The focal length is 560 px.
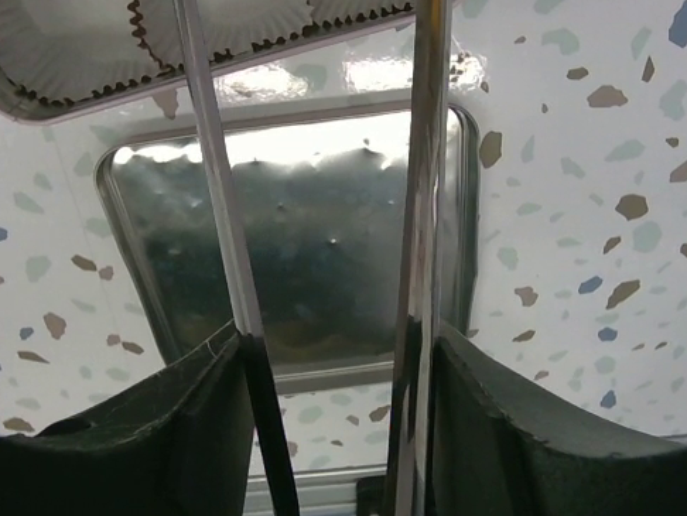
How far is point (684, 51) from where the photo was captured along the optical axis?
0.872 feet

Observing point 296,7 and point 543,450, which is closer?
point 543,450

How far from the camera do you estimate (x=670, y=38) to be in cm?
26.2

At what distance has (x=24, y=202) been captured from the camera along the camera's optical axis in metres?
0.28

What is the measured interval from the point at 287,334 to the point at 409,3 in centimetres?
20.4

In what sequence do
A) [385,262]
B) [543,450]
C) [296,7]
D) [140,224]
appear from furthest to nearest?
[385,262] > [140,224] > [296,7] > [543,450]

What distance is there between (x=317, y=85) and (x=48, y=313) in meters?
0.20

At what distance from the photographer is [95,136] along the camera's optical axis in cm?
26.3

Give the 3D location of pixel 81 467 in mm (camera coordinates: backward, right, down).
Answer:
(-46, -22, 18)

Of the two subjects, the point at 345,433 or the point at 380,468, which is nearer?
the point at 345,433

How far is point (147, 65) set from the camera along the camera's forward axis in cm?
21.7

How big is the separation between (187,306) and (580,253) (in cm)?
23.6

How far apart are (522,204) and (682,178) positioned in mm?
92

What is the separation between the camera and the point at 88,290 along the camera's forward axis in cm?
31.5

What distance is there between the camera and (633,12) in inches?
9.94

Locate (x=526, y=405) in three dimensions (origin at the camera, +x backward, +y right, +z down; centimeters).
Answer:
(-8.6, 2.8, 2.3)

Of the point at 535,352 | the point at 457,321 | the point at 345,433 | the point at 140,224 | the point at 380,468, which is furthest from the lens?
the point at 380,468

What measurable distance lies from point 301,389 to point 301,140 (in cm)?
17.9

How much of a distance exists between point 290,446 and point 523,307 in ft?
0.66

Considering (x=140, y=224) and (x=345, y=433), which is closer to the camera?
(x=140, y=224)

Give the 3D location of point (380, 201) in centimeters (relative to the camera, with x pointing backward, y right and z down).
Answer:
(-29.9, 2.0, -3.0)

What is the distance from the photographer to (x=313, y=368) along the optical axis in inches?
14.49

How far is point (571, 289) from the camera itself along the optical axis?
35.0 centimetres
